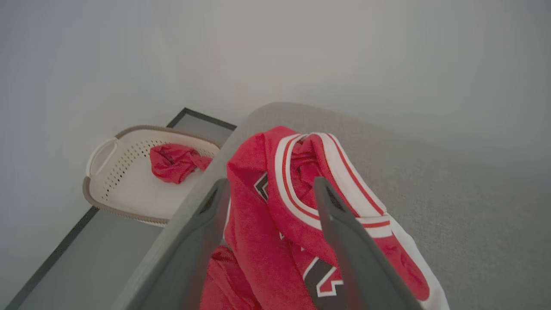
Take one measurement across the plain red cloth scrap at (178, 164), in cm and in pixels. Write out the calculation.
Real size ≈ 11.4 cm
Endpoints: (176, 184), (182, 145)
Apparent size = √((182 - 176)² + (184 - 145)²) = 39 px
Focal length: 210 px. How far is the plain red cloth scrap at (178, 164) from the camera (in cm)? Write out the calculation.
Distance from the camera = focal length · real size / apparent size = 210 · 11.4 / 39 = 61.4 cm
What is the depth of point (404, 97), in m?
0.425
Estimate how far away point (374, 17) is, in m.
0.353
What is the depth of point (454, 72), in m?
0.362
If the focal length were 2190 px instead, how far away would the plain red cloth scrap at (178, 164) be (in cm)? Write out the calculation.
Distance from the camera = focal length · real size / apparent size = 2190 · 11.4 / 39 = 640.2 cm
